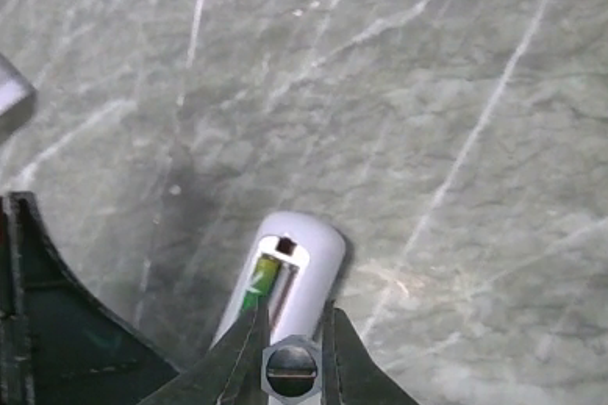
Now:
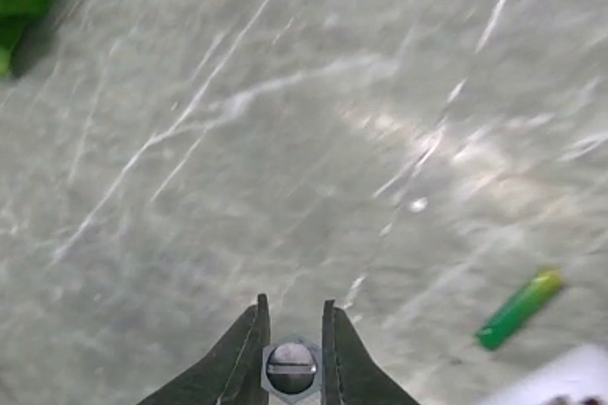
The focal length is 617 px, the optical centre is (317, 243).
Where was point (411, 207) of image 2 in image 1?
[171, 194]
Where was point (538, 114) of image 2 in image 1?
[239, 92]
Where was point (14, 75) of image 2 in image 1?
out of view
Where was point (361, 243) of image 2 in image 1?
[142, 237]
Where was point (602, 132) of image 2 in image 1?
[283, 86]
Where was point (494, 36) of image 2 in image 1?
[196, 54]
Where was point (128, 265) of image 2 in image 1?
out of view
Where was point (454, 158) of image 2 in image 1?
[191, 146]
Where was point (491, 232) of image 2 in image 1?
[231, 186]
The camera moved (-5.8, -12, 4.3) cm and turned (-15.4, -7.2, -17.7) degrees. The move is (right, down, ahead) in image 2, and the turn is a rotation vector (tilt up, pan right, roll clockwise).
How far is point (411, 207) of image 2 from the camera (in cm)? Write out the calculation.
Same point in image 1: (171, 194)
Lens distortion: small
Corrected for the turn = (171, 194) rotated by (15.4, 7.2, 17.7) degrees = (292, -9)
Parallax in y = -9 - 207 = -216 px
Pixels from centre = -9 - 243 = -252 px
Depth = (focal length × move down - pixels from centre × move ahead) / parallax = (617 × (-12) - (-252) × 4.3) / (-216) = (-7404 - (-1083.6)) / (-216) = -6320.4 / (-216) = 29.3 cm
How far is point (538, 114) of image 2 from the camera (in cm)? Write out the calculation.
Same point in image 1: (239, 92)
Lens distortion: small
Corrected for the turn = (239, 92) rotated by (15.4, 7.2, 17.7) degrees = (394, -105)
Parallax in y = -105 - 114 = -219 px
Pixels from centre = -105 - 243 = -348 px
Depth = (focal length × move down - pixels from centre × move ahead) / parallax = (617 × (-12) - (-348) × 4.3) / (-219) = (-7404 - (-1496.4)) / (-219) = -5907.6 / (-219) = 27.0 cm
